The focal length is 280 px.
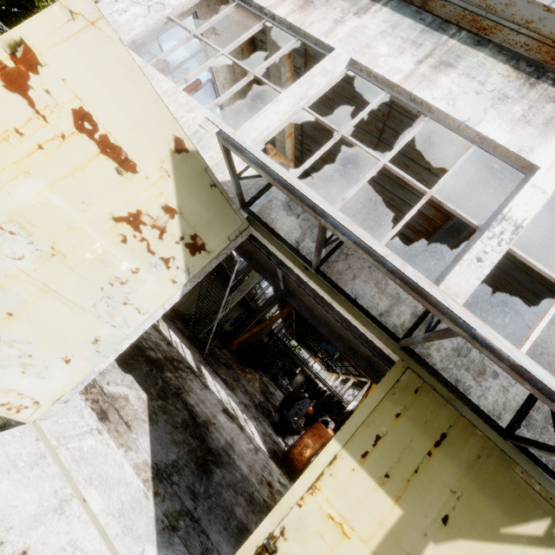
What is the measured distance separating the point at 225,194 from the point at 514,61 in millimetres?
5741

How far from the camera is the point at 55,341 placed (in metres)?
3.33

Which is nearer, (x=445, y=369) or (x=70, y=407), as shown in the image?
(x=445, y=369)

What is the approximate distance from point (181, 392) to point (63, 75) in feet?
25.5

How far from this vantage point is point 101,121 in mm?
2830

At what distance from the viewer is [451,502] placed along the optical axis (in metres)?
3.03

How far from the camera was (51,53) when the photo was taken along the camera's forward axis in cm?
248

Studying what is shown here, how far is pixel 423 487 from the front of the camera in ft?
10.1

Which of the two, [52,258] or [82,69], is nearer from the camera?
[82,69]

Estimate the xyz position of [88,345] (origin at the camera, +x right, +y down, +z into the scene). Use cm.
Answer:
(-242, 87, 356)

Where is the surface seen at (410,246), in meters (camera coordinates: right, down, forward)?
(5.54, -1.28, 11.55)

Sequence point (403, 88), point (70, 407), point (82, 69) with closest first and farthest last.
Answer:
point (82, 69) → point (70, 407) → point (403, 88)

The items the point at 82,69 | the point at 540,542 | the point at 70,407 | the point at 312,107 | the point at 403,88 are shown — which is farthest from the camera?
the point at 312,107

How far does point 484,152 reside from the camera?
463cm

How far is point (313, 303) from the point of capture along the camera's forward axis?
18.0 ft

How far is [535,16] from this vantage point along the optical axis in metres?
4.61

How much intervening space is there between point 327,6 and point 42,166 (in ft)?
20.7

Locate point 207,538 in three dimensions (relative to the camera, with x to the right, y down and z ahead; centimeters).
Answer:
(-112, 417, 445)

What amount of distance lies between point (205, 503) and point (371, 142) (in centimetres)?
1033

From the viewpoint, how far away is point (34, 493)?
3.02 meters

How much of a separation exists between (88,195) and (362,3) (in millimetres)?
6576

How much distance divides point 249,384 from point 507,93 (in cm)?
1773

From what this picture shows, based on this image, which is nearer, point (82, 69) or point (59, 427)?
point (82, 69)
